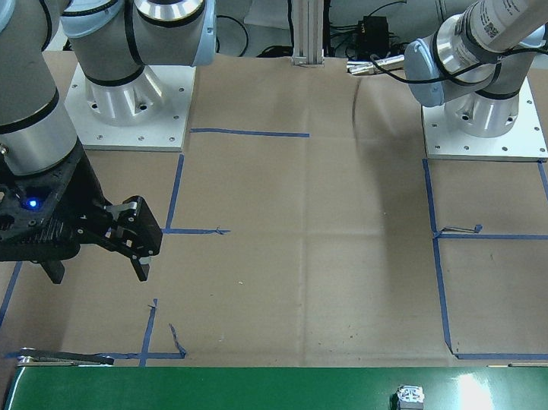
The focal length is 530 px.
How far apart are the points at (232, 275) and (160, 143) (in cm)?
33.5
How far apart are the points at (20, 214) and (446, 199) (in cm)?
77.5
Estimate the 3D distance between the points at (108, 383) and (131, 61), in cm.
57.9
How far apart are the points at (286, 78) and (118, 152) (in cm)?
39.2
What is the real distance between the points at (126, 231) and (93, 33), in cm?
55.5
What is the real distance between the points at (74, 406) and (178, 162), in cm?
51.5
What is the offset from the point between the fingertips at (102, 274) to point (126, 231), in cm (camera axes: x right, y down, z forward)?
4.4, -4.4, -4.3
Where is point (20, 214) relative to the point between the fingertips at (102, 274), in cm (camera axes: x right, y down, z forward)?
1.3, -4.5, -16.9
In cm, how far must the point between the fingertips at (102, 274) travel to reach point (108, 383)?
23.6
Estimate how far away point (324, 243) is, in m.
0.962
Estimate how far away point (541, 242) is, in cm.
98.9
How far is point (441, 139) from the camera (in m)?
1.090
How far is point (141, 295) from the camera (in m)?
0.898
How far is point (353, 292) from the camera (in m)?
0.917
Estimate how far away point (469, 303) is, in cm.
91.7
